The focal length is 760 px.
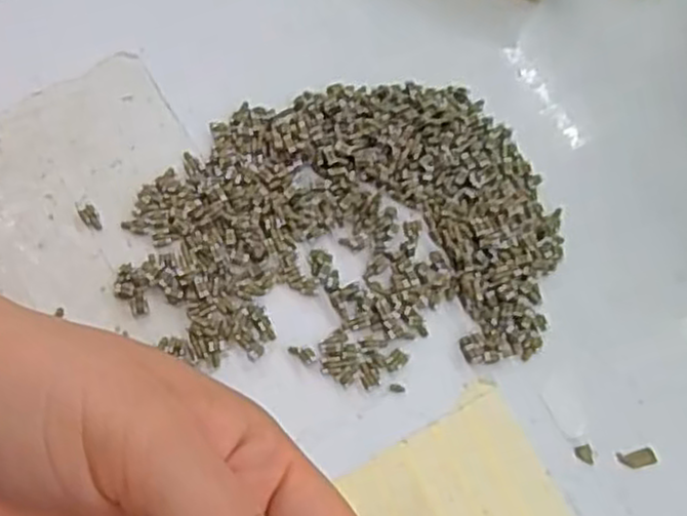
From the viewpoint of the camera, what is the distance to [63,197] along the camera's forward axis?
0.247m

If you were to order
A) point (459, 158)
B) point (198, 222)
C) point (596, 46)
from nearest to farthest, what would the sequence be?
point (198, 222) → point (459, 158) → point (596, 46)

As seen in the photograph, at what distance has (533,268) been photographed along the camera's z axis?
0.269 metres

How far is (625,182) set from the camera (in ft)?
0.960

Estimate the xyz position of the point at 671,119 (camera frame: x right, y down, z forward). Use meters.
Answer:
(0.109, -0.045, 0.306)

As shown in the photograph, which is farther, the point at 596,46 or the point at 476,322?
the point at 596,46

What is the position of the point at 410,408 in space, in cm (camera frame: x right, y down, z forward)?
(2.0, 4.8, 24.6)

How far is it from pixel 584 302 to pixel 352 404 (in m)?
0.086

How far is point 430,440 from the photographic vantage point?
24.4 centimetres

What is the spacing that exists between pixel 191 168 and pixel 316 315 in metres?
0.065

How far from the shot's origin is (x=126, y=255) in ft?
0.802

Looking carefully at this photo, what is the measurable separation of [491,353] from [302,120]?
9.8 cm

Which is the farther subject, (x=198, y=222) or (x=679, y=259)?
(x=679, y=259)

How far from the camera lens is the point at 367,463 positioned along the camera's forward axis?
0.778ft

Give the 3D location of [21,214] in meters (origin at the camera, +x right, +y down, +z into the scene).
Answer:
(-0.107, -0.015, 0.242)

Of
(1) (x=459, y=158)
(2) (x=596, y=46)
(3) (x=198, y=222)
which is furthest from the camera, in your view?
(2) (x=596, y=46)

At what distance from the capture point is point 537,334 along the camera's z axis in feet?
0.858

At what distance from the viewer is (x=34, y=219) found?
0.243m

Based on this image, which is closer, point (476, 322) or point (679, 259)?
point (476, 322)

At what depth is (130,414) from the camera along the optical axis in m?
0.134

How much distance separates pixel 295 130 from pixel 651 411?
14.6cm

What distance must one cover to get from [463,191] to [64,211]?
13.3 centimetres
